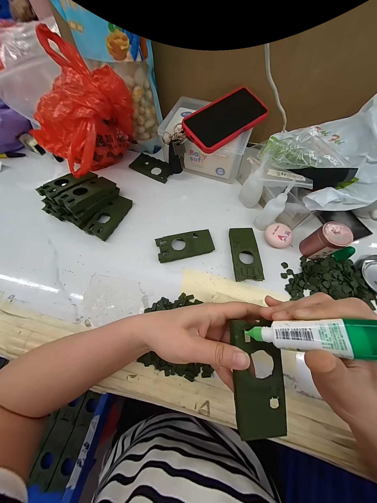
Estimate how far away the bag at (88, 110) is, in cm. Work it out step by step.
Opposite edges: (38, 24), (114, 164)
Actual size ≈ 31.1 cm
Size in pixels = √((114 - 38)² + (164 - 24)²) = 159 px
Focal length ≈ 170 px
Distance = focal length · actual size / size in pixels = 170 · 31.1 / 159 = 33.3 cm
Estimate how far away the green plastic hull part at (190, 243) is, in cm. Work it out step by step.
Opposite edges: (158, 254), (213, 243)
Actual size ≈ 10.7 cm
Size in pixels = √((213 - 158)² + (254 - 243)²) = 56 px
Distance = focal length · actual size / size in pixels = 170 · 10.7 / 56 = 32.5 cm
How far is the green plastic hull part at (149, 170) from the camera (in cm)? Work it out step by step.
Opposite edges: (134, 160), (169, 175)
Actual size ≈ 9.3 cm
Size in pixels = √((169 - 134)² + (175 - 160)²) = 38 px
Distance = focal length · actual size / size in pixels = 170 · 9.3 / 38 = 41.6 cm
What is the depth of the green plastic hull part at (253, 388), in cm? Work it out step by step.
Opposite edges: (253, 321), (262, 439)
Actual size ≈ 11.6 cm
Size in pixels = √((262 - 253)² + (439 - 321)²) = 118 px
Distance = focal length · actual size / size in pixels = 170 · 11.6 / 118 = 16.7 cm
